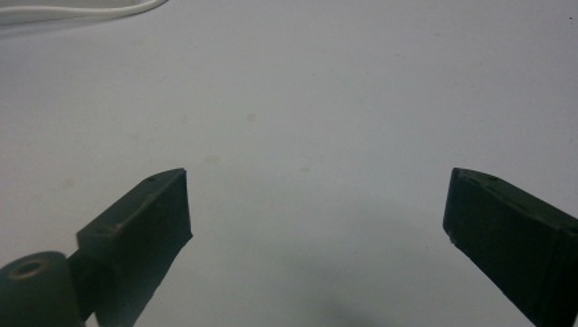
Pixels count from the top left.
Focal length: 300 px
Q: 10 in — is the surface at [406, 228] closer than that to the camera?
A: yes
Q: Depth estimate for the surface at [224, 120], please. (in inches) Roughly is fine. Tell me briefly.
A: 8 in.
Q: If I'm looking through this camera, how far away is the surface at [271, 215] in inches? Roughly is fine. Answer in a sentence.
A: I'd estimate 6 in.
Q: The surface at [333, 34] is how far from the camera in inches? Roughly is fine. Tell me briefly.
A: Approximately 11 in.
